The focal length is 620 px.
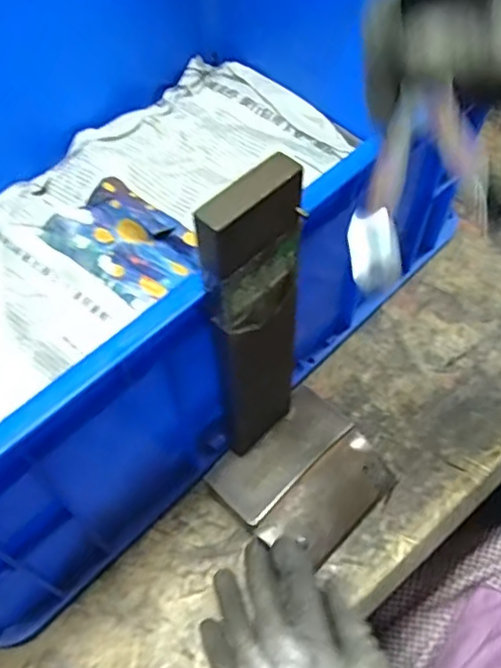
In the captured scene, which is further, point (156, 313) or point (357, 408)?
point (357, 408)

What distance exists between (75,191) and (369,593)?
39.9 centimetres

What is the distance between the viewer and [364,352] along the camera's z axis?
1.647ft

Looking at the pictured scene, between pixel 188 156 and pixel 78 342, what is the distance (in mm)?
219

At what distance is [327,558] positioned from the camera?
0.404 metres

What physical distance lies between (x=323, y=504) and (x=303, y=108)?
0.389m

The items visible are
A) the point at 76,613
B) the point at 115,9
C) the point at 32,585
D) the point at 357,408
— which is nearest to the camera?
the point at 32,585

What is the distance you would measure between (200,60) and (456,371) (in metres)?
0.420

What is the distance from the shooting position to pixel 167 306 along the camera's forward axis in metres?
0.275

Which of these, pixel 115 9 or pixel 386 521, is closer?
pixel 386 521

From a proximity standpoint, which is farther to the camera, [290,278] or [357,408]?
[357,408]

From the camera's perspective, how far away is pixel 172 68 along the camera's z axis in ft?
2.117

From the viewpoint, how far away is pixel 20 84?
0.595m

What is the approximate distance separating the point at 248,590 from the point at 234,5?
0.522m

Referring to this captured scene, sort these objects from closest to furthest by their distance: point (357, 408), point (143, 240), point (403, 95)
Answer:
point (403, 95) → point (357, 408) → point (143, 240)

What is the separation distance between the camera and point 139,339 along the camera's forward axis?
27.1 cm

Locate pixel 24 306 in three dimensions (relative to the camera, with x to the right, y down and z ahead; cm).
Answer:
(-17.8, -2.2, 49.1)

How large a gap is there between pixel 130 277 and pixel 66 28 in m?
0.274

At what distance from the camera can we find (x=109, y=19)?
1.963ft

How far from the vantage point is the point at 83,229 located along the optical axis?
527mm

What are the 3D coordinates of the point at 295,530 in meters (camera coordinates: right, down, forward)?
(0.029, 0.126, 0.402)

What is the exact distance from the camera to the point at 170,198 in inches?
21.36

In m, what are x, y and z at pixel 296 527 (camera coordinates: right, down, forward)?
(0.030, 0.124, 0.402)
